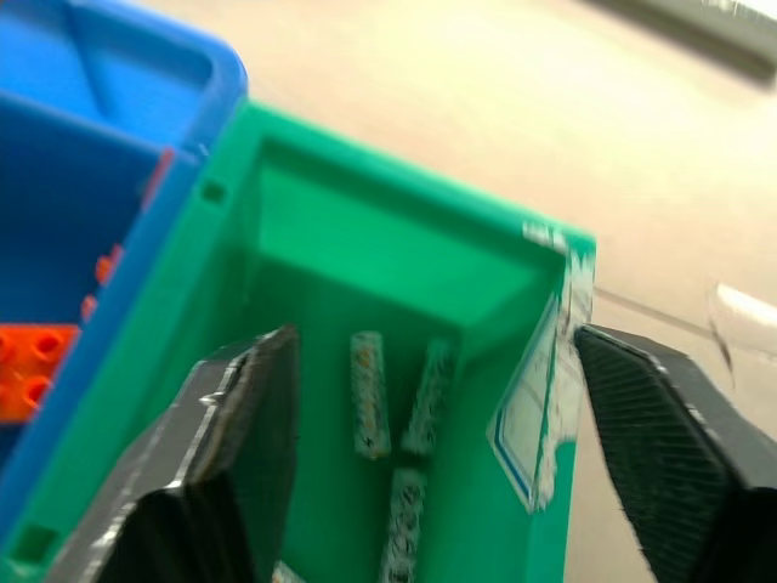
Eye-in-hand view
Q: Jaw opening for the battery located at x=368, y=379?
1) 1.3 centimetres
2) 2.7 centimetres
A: 1)
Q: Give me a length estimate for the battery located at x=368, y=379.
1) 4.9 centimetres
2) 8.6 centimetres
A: 1)
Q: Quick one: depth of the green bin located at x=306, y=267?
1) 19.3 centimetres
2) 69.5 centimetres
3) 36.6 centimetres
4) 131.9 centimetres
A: 1)
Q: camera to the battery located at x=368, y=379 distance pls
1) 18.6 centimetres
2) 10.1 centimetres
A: 1)
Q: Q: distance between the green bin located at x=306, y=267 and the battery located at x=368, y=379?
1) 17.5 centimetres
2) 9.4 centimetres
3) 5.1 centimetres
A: 3)
